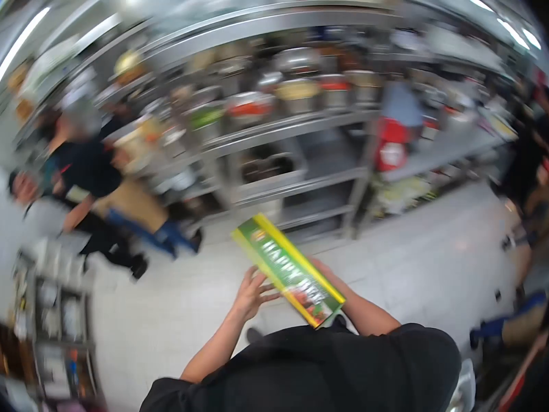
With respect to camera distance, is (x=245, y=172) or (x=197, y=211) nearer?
(x=245, y=172)

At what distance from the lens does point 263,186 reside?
2.690 feet

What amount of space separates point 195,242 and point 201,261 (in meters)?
0.178

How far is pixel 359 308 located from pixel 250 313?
0.271 m

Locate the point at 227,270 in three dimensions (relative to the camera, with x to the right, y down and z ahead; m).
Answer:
(-0.412, 0.578, 1.778)

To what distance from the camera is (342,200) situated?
1.137 m

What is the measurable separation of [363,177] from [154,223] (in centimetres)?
129.5

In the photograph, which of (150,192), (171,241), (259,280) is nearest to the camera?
(259,280)

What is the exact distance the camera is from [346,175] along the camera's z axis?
2.780 feet

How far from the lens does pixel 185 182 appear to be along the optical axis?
133.4 centimetres

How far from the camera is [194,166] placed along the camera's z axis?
1285 millimetres

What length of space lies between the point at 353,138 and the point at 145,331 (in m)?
2.137

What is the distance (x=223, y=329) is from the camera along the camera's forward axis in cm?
43.2

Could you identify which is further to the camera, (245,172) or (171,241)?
(171,241)

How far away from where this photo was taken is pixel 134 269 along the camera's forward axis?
5.399ft

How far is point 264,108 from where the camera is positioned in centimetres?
57.0

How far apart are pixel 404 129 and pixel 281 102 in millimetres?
591

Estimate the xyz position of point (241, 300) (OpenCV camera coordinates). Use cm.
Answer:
(-7.6, 22.6, 46.5)

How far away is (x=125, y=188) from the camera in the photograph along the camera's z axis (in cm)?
101.4

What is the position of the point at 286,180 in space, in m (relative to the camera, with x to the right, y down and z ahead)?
(0.046, -0.099, 0.806)

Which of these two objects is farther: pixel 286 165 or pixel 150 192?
pixel 150 192

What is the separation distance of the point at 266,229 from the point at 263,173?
0.321m

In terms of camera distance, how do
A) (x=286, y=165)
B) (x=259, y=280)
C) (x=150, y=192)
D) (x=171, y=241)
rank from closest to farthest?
(x=259, y=280)
(x=286, y=165)
(x=150, y=192)
(x=171, y=241)
